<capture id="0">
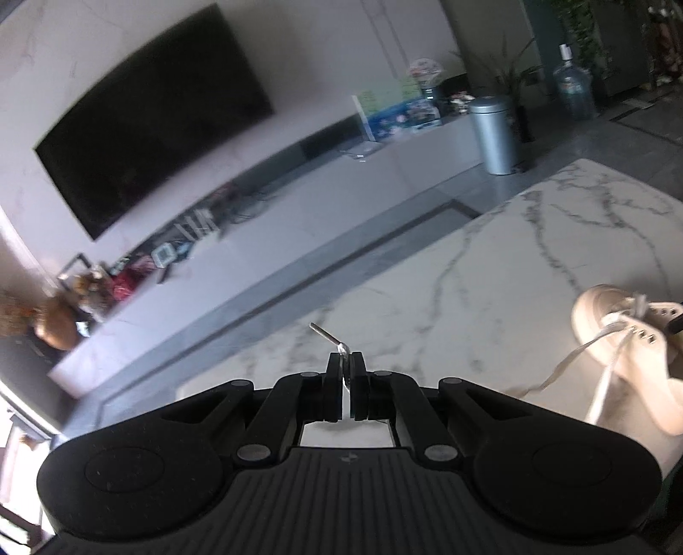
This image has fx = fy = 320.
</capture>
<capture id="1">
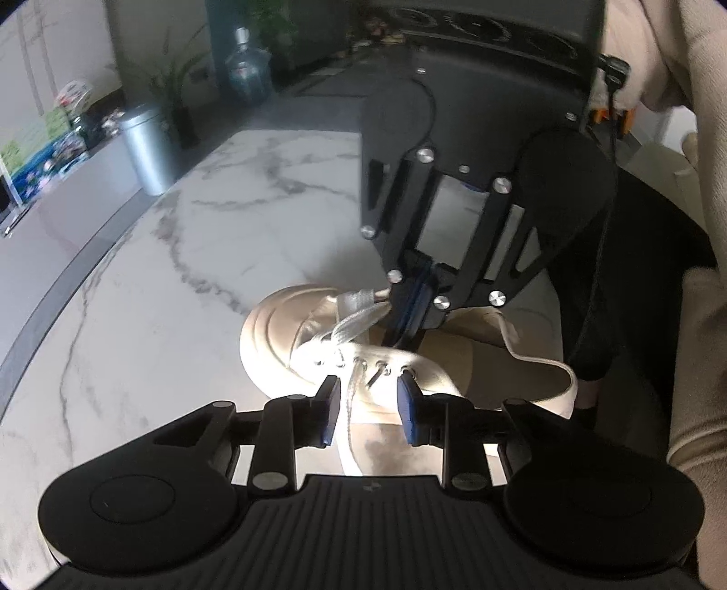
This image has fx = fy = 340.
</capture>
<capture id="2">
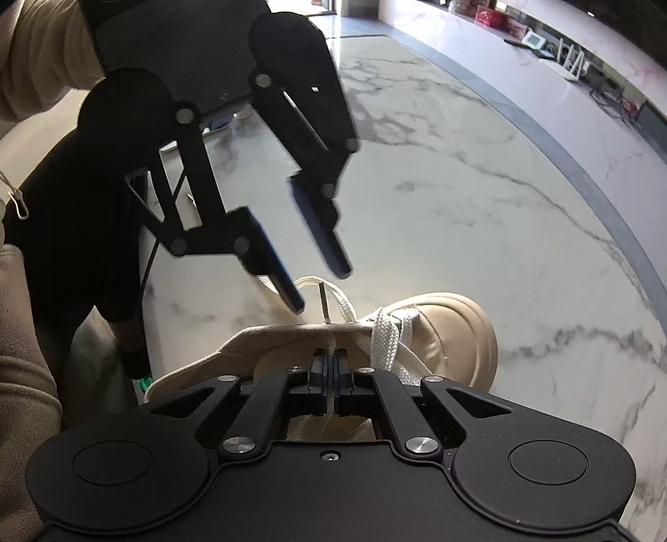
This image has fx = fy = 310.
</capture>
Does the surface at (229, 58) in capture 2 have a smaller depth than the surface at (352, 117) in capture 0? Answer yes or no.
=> yes
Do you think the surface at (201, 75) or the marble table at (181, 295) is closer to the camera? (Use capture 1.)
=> marble table at (181, 295)
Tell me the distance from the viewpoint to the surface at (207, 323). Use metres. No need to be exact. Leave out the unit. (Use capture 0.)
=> 1.5
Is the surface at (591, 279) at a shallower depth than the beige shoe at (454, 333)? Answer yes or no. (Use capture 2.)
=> no
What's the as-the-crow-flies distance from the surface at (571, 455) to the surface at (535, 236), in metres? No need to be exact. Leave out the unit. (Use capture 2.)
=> 0.3
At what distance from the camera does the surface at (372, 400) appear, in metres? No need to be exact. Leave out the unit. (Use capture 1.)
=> 0.2
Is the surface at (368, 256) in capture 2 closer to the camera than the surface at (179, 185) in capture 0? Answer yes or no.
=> yes
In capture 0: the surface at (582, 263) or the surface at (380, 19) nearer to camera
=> surface at (582, 263)
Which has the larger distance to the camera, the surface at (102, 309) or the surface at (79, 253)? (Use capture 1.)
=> surface at (79, 253)
